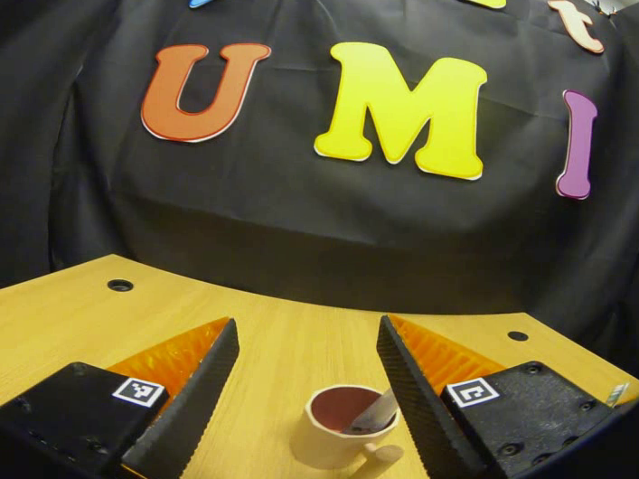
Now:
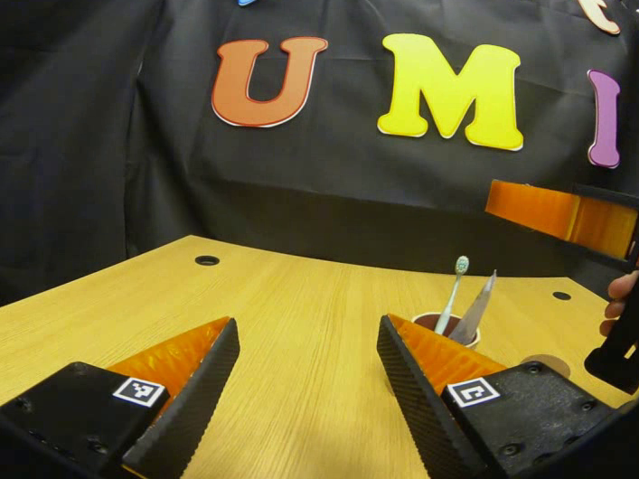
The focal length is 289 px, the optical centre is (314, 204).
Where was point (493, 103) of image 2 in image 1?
[451, 124]
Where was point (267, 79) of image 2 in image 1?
[200, 89]
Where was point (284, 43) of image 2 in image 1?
[224, 49]
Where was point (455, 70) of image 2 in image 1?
[410, 86]
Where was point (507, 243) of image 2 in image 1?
[455, 282]
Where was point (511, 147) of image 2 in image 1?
[467, 176]
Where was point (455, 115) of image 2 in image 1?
[405, 137]
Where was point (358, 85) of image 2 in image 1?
[298, 99]
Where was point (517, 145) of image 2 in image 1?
[475, 173]
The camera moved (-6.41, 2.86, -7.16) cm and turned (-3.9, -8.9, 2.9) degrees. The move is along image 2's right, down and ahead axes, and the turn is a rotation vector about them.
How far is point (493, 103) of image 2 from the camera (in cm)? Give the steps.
In image 1: (451, 124)
Lens distortion: too large to triangulate
Estimated depth ≈ 52.9 cm
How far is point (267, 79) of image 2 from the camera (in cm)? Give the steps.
In image 1: (200, 89)
Lens distortion: too large to triangulate
Estimated depth ≈ 64.4 cm
